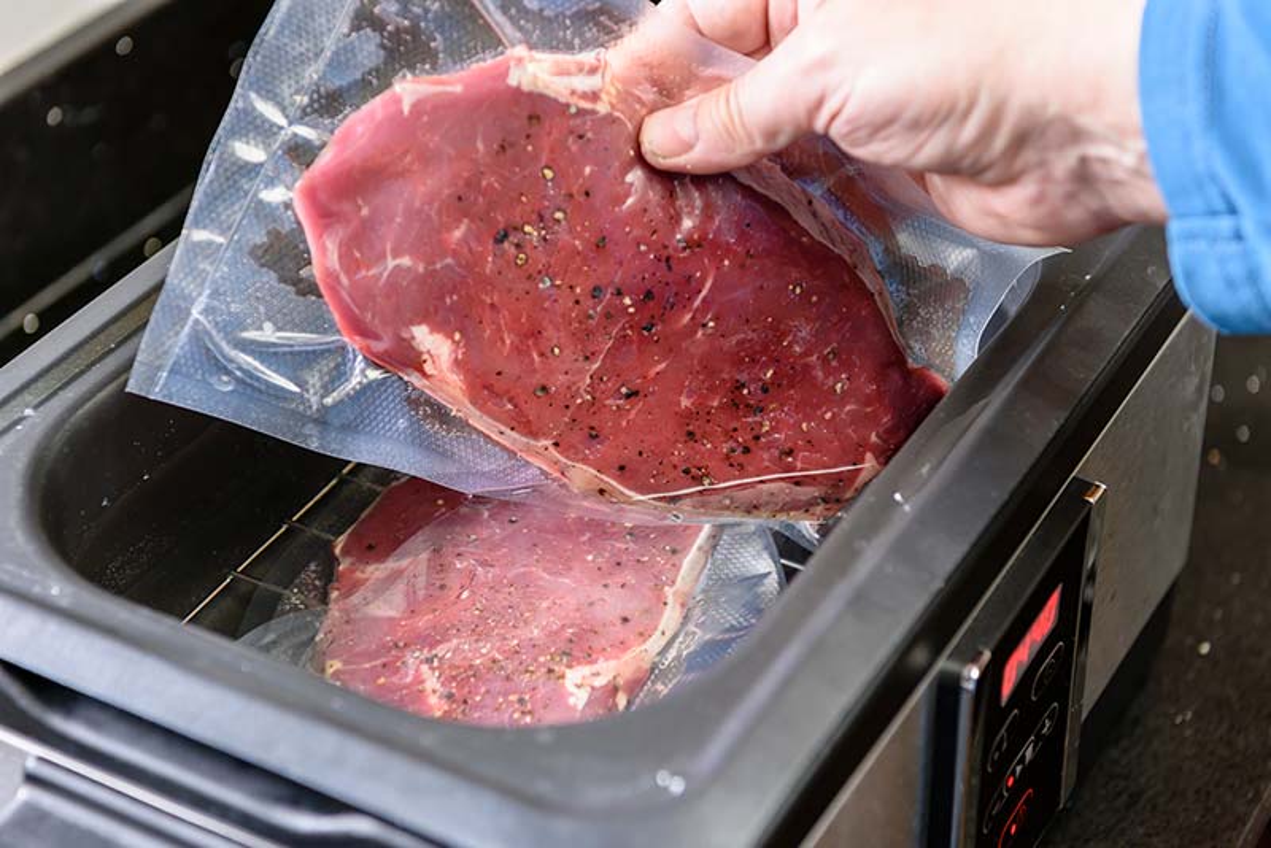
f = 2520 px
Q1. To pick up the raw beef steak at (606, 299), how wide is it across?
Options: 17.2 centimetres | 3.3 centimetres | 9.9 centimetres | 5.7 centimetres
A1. 9.9 centimetres

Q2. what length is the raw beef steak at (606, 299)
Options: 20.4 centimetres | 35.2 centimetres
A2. 20.4 centimetres

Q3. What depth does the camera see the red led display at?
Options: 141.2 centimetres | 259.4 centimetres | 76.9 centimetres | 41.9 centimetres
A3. 76.9 centimetres

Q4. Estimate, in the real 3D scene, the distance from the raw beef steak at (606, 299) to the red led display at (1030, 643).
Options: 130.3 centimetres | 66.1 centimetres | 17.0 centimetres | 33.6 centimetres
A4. 17.0 centimetres

